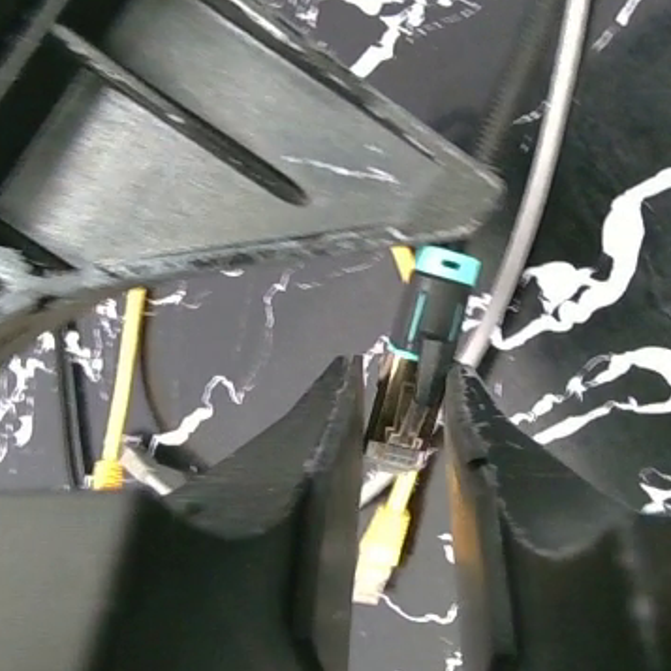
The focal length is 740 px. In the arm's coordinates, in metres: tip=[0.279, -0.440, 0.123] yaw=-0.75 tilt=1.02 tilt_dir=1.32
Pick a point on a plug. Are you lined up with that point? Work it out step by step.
Plug: at (418, 337)
Where the gripper would land if lowered vertically: (611, 348)
Gap right in the picture ≈ 0.009 m (measured in the arm's xy plane; from this camera angle, the point appears left of the landing spot)
Gap up in the picture ≈ 0.011 m
Picture right, in the arm's axes = (cos(yaw), sin(yaw)) = (cos(-0.75), sin(-0.75)) = (0.732, -0.682)
Picture up, in the arm's axes = (-sin(yaw), cos(yaw)) = (0.682, 0.732)
Move = gap right × picture right + gap up × picture up = 0.009 × (0.732, -0.682) + 0.011 × (0.682, 0.732) = (0.014, 0.002) m
New position = tip + move = (0.279, -0.440) + (0.014, 0.002) = (0.293, -0.438) m
Length of the move = √(0.014² + 0.002²) = 0.014 m
Lined up (within 0.02 m)? 0.014 < 0.02, so yes
